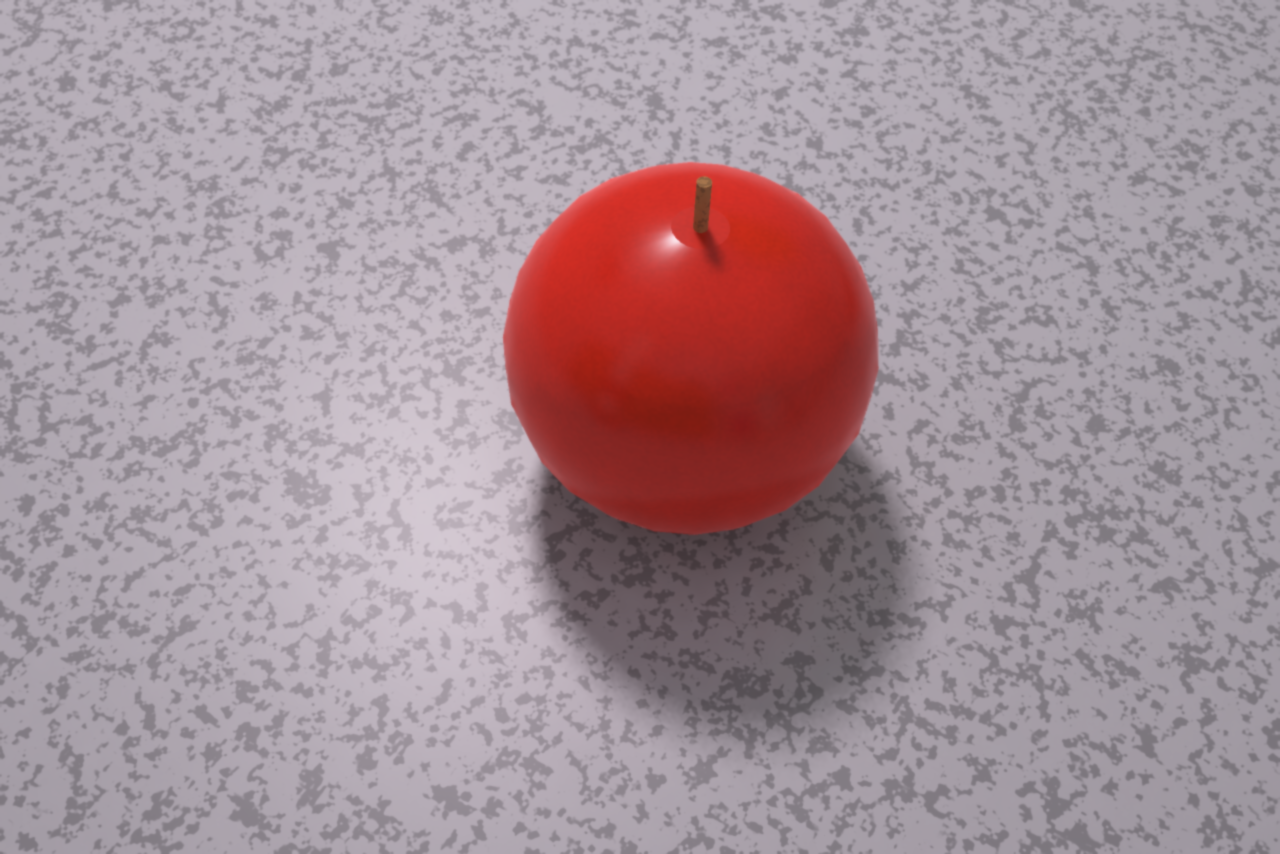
<question>Could you figure out which of point (530,411) and point (527,466) is farther away?
[A] point (527,466)
[B] point (530,411)</question>
<answer>[A] point (527,466)</answer>
<question>Could you figure out which of point (622,475) and point (87,177) is farther away?
[A] point (87,177)
[B] point (622,475)</question>
<answer>[A] point (87,177)</answer>
<question>Could you figure out which of point (888,558) and point (721,307) is farther away?
[A] point (721,307)
[B] point (888,558)</question>
<answer>[B] point (888,558)</answer>
<question>Is point (654,222) less than 40 cm out from the lens?
[A] No
[B] Yes</question>
<answer>[B] Yes</answer>
<question>Report the point-to-point distance between point (654,222) and point (721,307).
[A] 9.4 cm
[B] 20.4 cm
[C] 4.3 cm
[D] 2.0 cm</question>
<answer>[D] 2.0 cm</answer>
<question>Straight-line distance, point (888,558) to point (530,411)?
[A] 4.9 cm
[B] 7.6 cm</question>
<answer>[B] 7.6 cm</answer>
